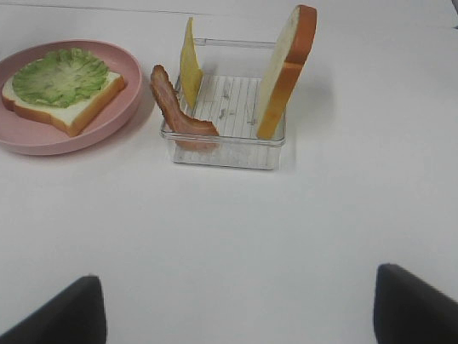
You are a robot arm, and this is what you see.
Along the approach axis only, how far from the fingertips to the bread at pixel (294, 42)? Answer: 33.9 centimetres
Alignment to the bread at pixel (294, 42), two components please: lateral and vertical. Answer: 6.8 centimetres right and 5.7 centimetres up
